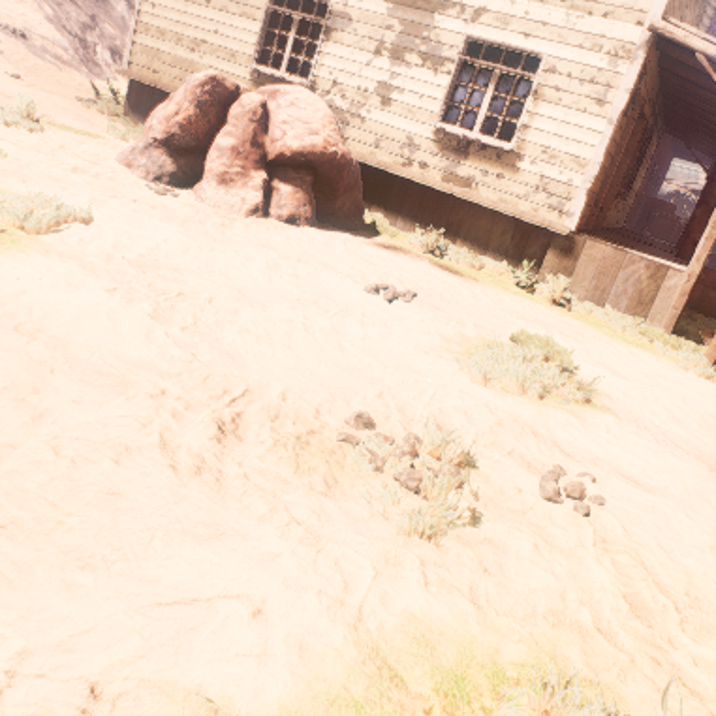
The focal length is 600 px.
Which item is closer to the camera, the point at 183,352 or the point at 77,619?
the point at 77,619

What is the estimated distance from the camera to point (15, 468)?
237 cm

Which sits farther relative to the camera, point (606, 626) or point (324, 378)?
point (324, 378)

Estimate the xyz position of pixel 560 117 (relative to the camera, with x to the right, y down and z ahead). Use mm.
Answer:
(3108, -3691, 8700)

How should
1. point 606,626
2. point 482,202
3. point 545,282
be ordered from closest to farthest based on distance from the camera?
point 606,626 < point 545,282 < point 482,202

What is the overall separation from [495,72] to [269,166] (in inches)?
156

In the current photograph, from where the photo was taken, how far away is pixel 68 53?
17.1 metres

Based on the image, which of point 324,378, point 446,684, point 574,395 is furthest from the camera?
point 574,395

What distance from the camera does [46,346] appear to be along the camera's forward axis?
3200mm

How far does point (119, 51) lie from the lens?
22194mm

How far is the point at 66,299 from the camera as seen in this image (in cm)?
381

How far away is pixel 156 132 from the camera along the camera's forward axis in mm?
7879

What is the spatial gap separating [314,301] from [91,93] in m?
14.1

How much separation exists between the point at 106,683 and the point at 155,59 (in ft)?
42.8

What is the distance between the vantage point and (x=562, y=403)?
474 cm

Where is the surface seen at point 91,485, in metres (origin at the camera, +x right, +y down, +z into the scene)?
(-1.02, 0.47, 2.42)

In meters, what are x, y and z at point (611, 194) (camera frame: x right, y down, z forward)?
(4.90, -3.18, 11.10)

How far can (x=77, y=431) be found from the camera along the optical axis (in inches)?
106

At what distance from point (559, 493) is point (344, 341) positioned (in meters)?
1.97

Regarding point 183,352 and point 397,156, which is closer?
point 183,352

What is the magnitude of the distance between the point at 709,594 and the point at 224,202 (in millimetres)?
6570

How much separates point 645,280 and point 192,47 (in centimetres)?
960

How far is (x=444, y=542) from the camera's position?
2.73m
